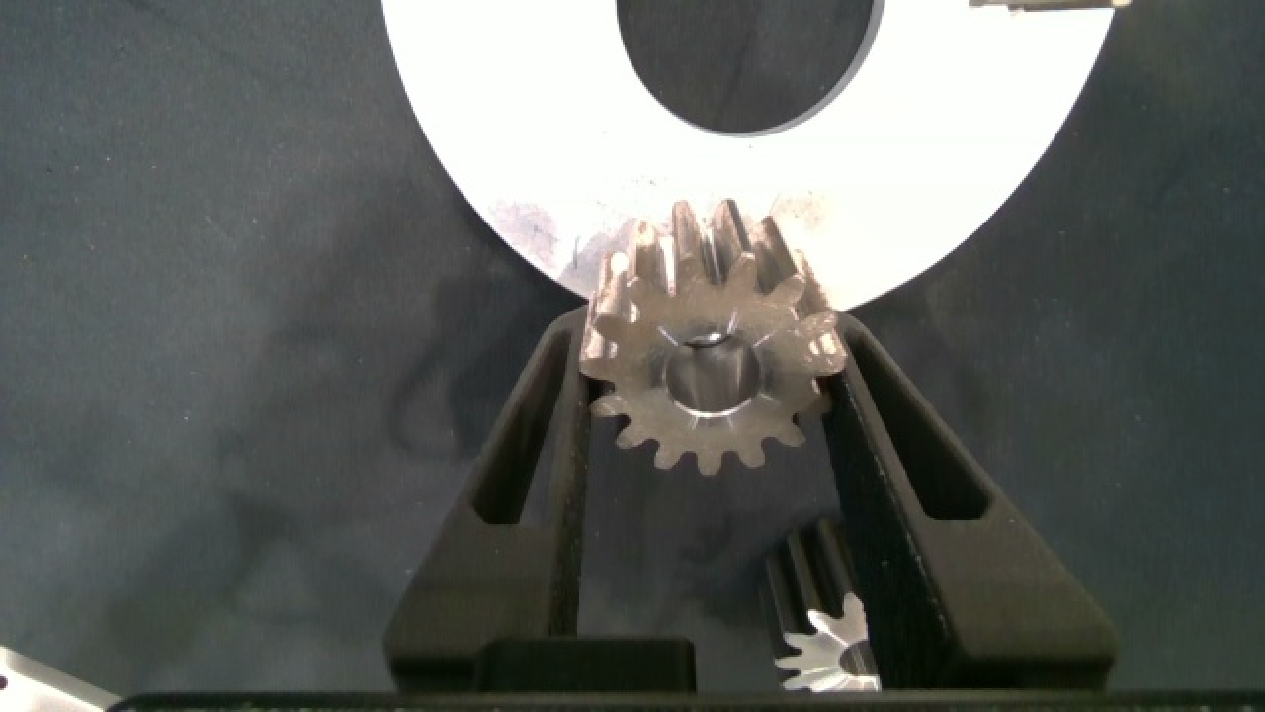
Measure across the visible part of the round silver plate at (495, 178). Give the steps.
Actual size ≈ 12.3 cm
Edge pixels: (437, 155), (1040, 155)
Size in pixels = 1040 - 437 = 603 px
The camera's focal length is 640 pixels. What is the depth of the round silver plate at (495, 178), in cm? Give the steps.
Distance = focal length * actual size / size in pixels = 640 * 12.3 / 603 = 13.1 cm
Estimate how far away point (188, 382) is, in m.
0.163
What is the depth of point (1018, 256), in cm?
14.5
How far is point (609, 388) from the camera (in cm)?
10.2
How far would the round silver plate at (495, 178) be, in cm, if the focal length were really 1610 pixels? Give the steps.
Distance = focal length * actual size / size in pixels = 1610 * 12.3 / 603 = 32.8 cm
